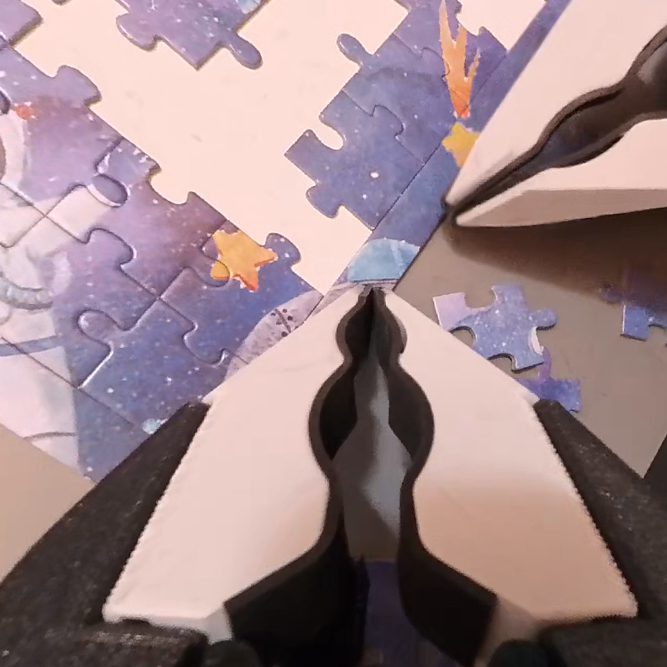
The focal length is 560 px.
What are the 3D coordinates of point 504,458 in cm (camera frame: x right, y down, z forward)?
(2.6, 1.9, 8.2)

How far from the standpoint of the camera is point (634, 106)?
0.20 m

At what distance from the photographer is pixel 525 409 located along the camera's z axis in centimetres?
9.1

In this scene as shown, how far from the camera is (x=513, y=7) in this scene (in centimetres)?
18.7

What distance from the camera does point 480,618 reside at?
0.07m

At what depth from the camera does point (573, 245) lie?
0.592 ft

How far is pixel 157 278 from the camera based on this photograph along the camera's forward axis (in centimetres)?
14.3

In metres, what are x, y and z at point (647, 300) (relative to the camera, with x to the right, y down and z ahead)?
(0.110, -0.012, 0.185)

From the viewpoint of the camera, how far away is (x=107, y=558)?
0.07 meters

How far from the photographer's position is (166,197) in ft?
0.48

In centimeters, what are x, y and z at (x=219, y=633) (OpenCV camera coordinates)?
(-1.2, 3.4, 6.3)

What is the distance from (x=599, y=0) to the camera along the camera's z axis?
124 millimetres
